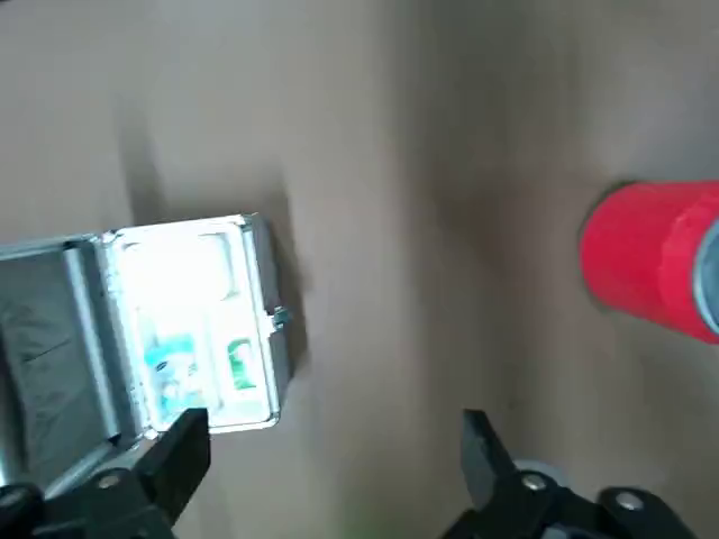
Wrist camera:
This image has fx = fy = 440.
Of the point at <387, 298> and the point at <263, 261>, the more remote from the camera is the point at <387, 298>.
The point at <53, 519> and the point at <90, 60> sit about 63.5 cm from each other.
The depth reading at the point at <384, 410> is 65.0 cm.
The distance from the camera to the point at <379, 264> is 61.3 cm.
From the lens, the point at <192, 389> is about 53.3 cm away.
